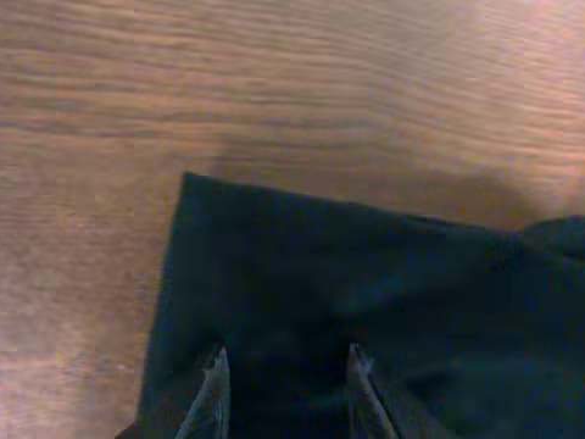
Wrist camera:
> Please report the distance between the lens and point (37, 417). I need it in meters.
around 0.117 meters
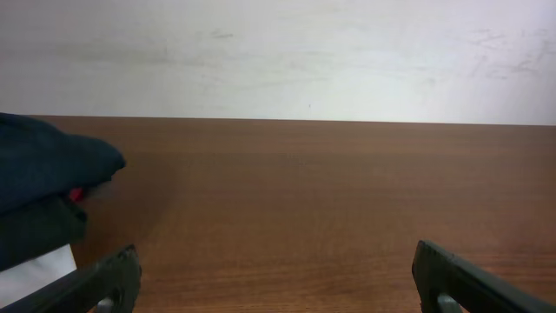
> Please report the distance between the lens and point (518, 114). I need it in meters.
around 0.692 meters
